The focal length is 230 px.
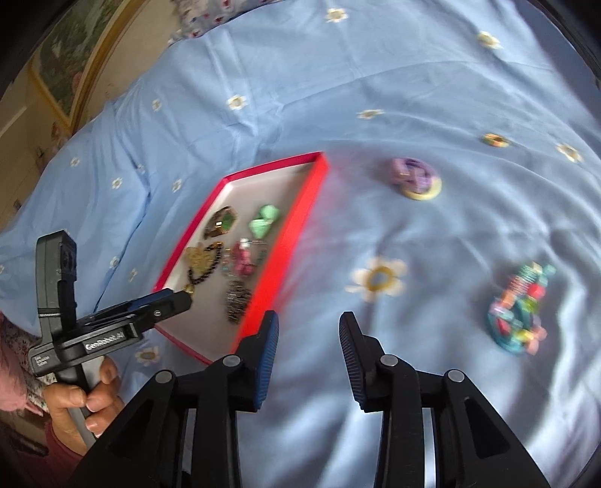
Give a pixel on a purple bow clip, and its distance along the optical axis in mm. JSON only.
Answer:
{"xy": [412, 177], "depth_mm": 193}

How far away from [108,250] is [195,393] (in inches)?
32.45

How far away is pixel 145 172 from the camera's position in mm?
689

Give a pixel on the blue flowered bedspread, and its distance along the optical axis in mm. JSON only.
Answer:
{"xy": [375, 94], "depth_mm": 335}

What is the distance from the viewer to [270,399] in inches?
5.76

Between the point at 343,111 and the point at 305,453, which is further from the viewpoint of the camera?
the point at 343,111

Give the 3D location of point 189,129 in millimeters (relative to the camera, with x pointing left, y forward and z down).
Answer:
(329, 526, -365)

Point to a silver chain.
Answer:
(237, 300)

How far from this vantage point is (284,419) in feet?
0.43

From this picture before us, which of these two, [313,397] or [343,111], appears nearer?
[313,397]

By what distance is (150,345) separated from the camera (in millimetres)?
265

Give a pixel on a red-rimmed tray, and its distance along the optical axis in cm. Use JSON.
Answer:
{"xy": [296, 221], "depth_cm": 24.2}

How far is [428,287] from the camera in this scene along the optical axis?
0.503 feet

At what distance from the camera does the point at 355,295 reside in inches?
7.04

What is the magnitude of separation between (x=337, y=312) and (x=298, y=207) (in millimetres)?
120

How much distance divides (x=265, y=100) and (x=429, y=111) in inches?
14.12

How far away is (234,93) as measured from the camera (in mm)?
438

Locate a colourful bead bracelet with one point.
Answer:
(520, 311)

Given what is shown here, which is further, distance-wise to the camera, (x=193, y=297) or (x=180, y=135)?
(x=180, y=135)

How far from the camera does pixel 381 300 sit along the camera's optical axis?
0.545ft

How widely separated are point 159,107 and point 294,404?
80.8 centimetres

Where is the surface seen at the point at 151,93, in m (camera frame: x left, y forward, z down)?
(0.492, 0.471, -0.523)
